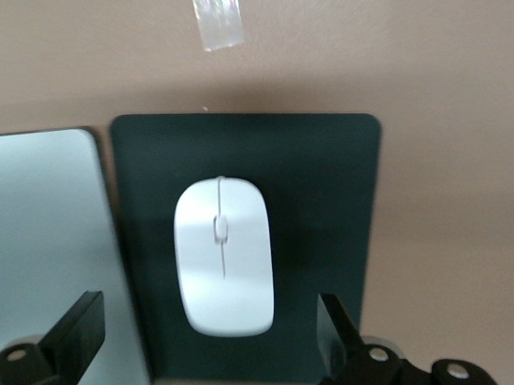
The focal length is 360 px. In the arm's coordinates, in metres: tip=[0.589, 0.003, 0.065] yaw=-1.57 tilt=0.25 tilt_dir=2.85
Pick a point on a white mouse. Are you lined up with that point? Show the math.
White mouse: pixel (220, 221)
Going straight down, the gripper lands at: (224, 235)
Gap right in the picture ~ -0.003 m
Gap up in the picture ~ 0.009 m
Picture right, in the arm's axes = (cos(yaw), sin(yaw)) = (cos(-1.57), sin(-1.57)) = (0.001, -1.000)
Picture up, in the arm's axes = (-sin(yaw), cos(yaw)) = (1.000, 0.001)
Move = gap right * picture right + gap up * picture up = -0.003 * (0.001, -1.000) + 0.009 * (1.000, 0.001) = (0.009, 0.003) m
Goal = tip + move = (0.589, 0.003) + (0.009, 0.003) = (0.598, 0.006) m
Length of the move = sqrt(0.009**2 + 0.003**2) = 0.009 m
Lined up (within 0.02 m)? 0.009 < 0.02, so yes
